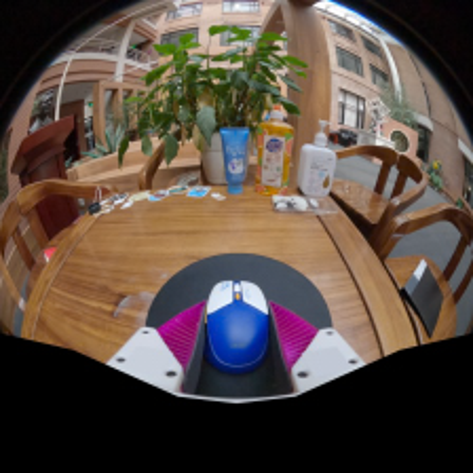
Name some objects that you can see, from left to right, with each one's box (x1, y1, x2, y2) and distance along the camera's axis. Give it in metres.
black round mouse pad: [146, 253, 332, 397], 0.232 m
small paper sticker: [148, 190, 169, 201], 0.446 m
small paper sticker: [188, 186, 211, 198], 0.461 m
blue and white computer mouse: [205, 281, 270, 374], 0.140 m
blue squeeze tube: [220, 127, 249, 194], 0.369 m
orange liquid bottle: [256, 110, 294, 196], 0.352 m
clear plastic packet: [272, 194, 338, 215], 0.392 m
white pump bottle: [298, 120, 338, 196], 0.382 m
wooden chair: [332, 146, 429, 245], 0.751 m

